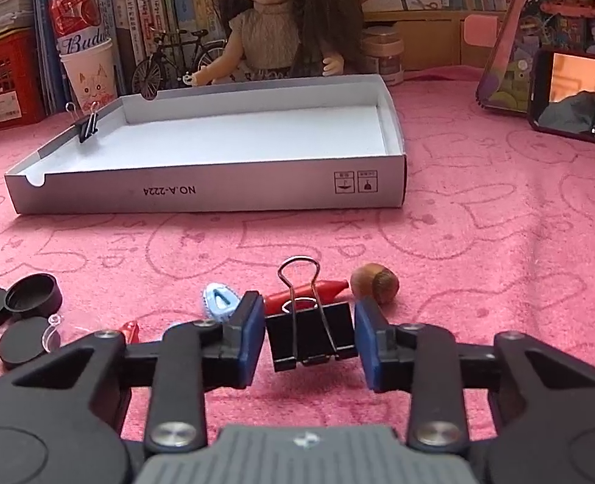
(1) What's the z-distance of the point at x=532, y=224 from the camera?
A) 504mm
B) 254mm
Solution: B)
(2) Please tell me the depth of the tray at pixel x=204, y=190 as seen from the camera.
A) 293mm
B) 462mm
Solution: A)
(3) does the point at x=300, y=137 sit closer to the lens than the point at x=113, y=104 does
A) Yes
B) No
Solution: A)
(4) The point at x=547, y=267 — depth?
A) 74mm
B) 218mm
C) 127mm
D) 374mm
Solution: B)
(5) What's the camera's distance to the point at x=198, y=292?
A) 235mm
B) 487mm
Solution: A)
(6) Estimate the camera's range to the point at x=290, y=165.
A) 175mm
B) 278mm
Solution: B)
